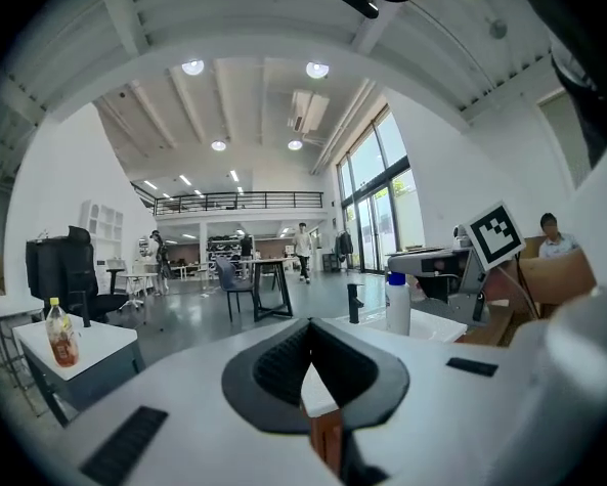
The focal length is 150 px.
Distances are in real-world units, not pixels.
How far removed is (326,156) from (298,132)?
4.950 ft

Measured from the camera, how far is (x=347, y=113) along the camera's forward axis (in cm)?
351.3

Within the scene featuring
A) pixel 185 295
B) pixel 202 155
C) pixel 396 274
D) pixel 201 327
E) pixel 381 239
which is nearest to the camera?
pixel 396 274

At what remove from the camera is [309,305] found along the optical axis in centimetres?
229.8

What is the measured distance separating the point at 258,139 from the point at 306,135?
226.5 centimetres

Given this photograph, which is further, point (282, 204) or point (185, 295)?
point (282, 204)

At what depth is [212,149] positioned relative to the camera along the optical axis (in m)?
5.74

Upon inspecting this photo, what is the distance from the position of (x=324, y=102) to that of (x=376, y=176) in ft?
8.62

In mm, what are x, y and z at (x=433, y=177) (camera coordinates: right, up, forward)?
(2228, 1121, 2058)

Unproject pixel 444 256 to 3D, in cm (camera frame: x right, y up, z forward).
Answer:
(19.7, -1.9, 17.1)

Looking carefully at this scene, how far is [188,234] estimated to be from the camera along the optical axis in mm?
5694

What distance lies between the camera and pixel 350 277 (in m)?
4.26

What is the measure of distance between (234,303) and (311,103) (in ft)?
17.62

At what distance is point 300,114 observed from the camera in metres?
3.63

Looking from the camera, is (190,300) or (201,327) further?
(190,300)

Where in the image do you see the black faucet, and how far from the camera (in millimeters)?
(353, 304), 625 millimeters

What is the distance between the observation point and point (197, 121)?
166.28 inches

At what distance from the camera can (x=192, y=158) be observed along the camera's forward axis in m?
5.68
